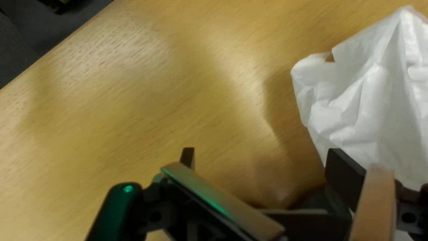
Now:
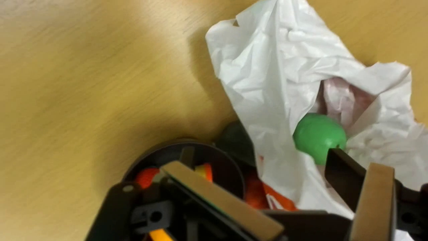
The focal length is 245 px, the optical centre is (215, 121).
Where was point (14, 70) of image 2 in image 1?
[80, 129]
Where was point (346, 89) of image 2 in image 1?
out of view
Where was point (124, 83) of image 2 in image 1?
[184, 140]
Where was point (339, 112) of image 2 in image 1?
out of view
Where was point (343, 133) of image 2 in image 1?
out of view
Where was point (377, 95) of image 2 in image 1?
out of view
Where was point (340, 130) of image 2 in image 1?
out of view
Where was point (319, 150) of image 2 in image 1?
out of view
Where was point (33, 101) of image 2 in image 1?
[94, 161]
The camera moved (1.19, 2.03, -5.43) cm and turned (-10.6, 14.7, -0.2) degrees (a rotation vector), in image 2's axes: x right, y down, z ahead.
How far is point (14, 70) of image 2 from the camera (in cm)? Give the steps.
In image 1: (80, 129)
Lens distortion: small
Corrected for the turn = (80, 129) rotated by (10.6, -14.7, 0.2) degrees = (-21, 79)
Parallax in x = -21 - 14 = -35 px
Pixels from centre = -21 - 215 = -236 px
Depth = (focal length * move right - pixels from centre * move ahead) / parallax = (245 * 1.19 - (-236) * (-5.43)) / (-35) = (291.55 - 1281.48) / (-35) = -989.93 / (-35) = 28.3 cm
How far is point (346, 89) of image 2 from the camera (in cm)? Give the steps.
In image 1: out of view, so can't triangulate
Depth by eye: about 40.4 cm
